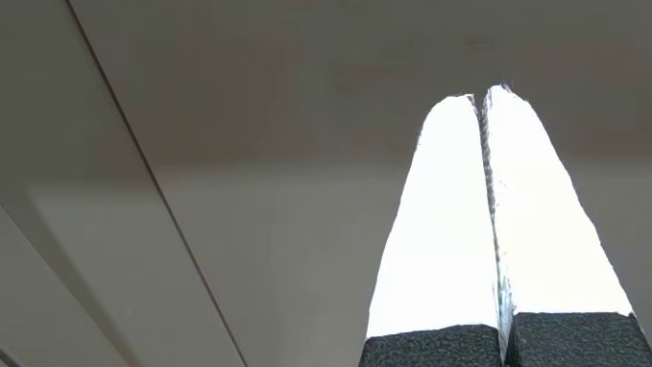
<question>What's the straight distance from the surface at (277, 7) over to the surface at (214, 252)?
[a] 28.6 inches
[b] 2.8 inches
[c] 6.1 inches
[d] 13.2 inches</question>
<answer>c</answer>
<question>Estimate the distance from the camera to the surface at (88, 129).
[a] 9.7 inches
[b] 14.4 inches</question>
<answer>a</answer>
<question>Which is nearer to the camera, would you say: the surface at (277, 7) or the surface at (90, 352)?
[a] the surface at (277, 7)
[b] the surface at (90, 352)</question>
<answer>a</answer>
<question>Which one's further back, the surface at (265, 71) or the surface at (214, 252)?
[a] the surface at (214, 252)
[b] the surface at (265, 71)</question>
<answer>a</answer>
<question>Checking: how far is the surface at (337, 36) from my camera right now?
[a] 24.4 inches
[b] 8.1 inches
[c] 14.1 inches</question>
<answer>b</answer>
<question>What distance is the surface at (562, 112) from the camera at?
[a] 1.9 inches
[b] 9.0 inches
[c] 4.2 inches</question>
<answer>b</answer>
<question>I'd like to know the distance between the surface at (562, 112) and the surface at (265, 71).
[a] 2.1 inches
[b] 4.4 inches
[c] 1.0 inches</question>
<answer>b</answer>
